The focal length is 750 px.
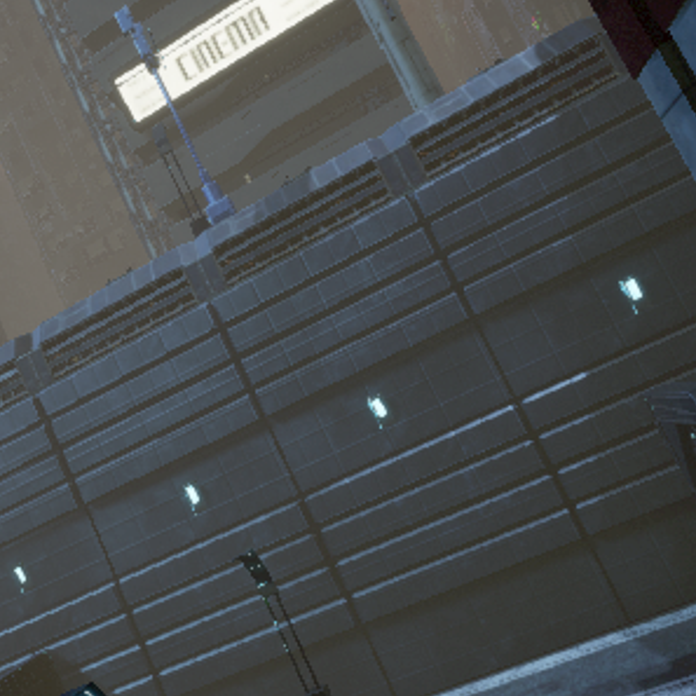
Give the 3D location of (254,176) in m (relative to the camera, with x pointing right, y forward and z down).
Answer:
(-4.49, 34.18, -7.61)

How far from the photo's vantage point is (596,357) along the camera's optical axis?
19.7 m

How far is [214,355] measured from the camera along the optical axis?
20.5 meters

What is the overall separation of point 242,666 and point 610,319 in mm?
13010

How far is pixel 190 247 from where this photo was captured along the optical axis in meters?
21.9

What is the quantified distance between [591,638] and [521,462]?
4576mm

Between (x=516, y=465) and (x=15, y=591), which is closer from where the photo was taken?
(x=516, y=465)

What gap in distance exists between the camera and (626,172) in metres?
19.8

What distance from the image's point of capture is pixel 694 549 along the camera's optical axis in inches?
756

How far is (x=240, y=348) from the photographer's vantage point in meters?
20.4

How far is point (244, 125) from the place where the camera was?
3297cm

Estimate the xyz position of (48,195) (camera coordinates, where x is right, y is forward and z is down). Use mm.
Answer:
(-26485, 63018, -13267)

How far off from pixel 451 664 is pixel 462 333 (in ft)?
27.8

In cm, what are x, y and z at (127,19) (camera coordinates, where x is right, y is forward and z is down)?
(-665, 2205, -964)

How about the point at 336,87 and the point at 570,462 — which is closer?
the point at 570,462

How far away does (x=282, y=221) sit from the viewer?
21067 millimetres

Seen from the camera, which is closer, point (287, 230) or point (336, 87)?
point (287, 230)

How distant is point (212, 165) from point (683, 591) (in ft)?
78.7

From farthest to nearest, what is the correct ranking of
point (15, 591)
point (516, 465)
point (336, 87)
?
point (336, 87), point (15, 591), point (516, 465)

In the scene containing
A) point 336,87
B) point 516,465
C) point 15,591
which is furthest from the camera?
point 336,87

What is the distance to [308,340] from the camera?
797 inches

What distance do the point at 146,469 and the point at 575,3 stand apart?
3579cm

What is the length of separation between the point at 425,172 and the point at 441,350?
471 centimetres
